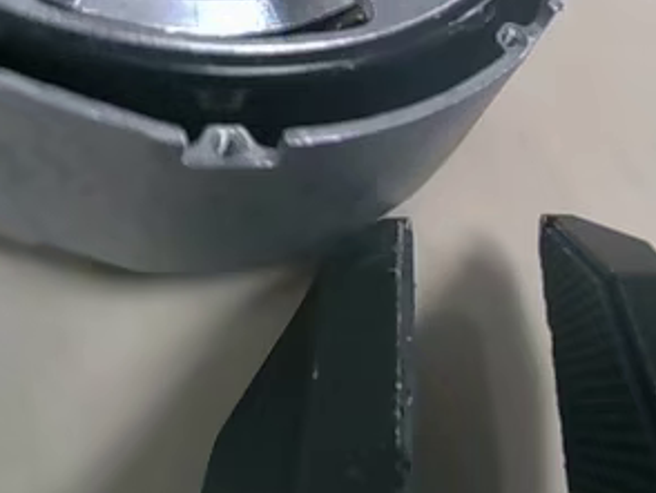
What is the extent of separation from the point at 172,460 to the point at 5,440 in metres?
0.02

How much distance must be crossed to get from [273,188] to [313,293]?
0.01 m

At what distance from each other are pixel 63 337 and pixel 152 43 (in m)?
0.03

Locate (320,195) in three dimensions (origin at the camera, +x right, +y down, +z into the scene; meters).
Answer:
(-0.001, -0.005, 0.090)

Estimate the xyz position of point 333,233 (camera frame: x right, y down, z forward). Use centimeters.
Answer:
(0.1, -0.2, 9.8)

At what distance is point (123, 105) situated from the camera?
0.08 m

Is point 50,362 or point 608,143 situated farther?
point 608,143

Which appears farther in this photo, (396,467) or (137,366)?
(137,366)

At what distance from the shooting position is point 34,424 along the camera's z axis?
8.8 centimetres

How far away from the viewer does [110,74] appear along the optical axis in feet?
0.27

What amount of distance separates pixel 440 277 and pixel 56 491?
4.7 cm

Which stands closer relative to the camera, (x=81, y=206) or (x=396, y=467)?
(x=396, y=467)

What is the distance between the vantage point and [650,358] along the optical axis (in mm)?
69

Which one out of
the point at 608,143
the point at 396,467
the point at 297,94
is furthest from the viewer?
the point at 608,143

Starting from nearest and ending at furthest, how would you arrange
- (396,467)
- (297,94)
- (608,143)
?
(396,467) → (297,94) → (608,143)

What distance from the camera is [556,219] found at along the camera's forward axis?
9.5cm

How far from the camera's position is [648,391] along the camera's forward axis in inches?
2.65

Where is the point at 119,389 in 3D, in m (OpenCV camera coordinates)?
(-0.021, 0.014, 0.091)

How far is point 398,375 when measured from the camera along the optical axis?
6.7 centimetres

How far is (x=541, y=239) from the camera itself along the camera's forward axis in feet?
0.32

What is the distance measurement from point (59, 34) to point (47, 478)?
41 mm

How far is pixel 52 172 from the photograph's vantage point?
8.3cm
